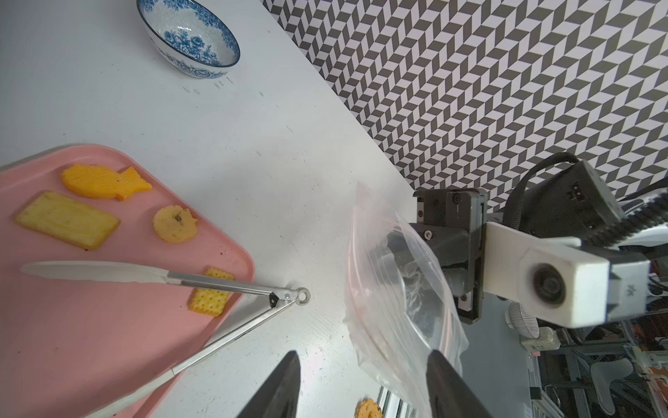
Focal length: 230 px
Vertical direction in the photo, the pink tray seen at <91, 337> to the fish-shaped cookie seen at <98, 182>: up.
To bring the fish-shaped cookie to the horizontal middle of the image, push it to the right.
Direction to move the gripper sideways, away from the pink tray seen at <91, 337>: right.
